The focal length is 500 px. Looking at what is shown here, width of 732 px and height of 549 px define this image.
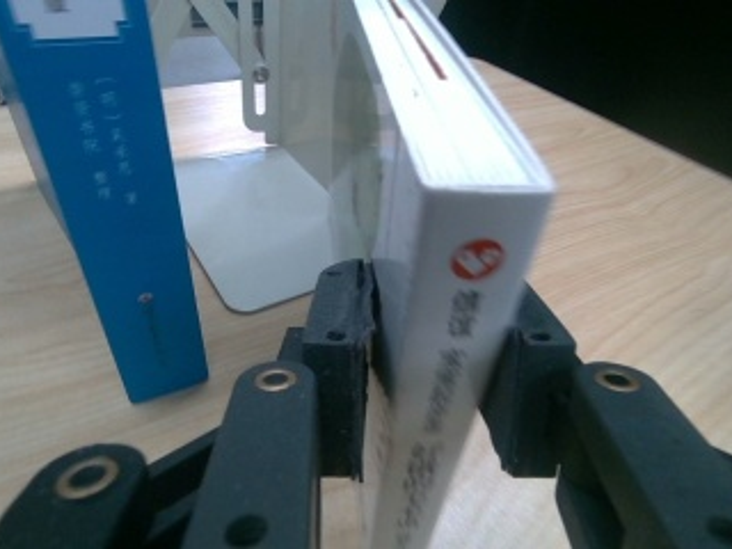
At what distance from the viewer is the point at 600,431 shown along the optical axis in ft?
0.204

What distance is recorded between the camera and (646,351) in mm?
222

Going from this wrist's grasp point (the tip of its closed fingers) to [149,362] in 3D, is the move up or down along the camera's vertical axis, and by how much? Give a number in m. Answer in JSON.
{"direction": "down", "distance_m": 0.022}

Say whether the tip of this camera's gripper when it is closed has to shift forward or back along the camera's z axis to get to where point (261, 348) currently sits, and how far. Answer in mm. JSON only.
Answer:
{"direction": "forward", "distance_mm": 84}

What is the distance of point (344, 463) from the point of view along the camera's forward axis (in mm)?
78

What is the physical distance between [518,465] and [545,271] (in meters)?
0.194

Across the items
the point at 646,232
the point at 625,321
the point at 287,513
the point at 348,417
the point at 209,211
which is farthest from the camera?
the point at 646,232

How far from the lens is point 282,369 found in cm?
7.1

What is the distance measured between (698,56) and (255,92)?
0.831 meters

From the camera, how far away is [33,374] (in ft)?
0.582

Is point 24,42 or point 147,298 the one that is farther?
point 147,298

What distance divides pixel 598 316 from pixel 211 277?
18.1 cm

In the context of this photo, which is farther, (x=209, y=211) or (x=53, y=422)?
(x=209, y=211)

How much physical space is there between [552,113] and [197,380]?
0.380 m

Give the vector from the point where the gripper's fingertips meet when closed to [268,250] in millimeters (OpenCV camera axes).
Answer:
(-56, -19, 127)

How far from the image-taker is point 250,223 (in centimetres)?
25.6

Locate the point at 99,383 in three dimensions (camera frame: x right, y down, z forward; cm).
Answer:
(-9.6, 3.9, 17.8)

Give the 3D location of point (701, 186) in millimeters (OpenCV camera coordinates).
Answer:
(242, -64, 357)

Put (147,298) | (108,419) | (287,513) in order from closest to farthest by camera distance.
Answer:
(287,513) → (147,298) → (108,419)

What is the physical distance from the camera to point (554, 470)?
80mm

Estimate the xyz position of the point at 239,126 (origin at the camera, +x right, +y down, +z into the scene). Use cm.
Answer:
(-8.8, -10.2, 34.3)

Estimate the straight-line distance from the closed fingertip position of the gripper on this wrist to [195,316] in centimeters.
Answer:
8.1

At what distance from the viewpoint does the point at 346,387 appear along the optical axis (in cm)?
7.4

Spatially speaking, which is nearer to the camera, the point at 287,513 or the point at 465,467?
the point at 287,513

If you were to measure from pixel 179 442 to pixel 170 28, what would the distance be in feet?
0.690

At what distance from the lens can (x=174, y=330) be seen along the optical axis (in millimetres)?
160

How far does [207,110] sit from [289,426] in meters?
0.343
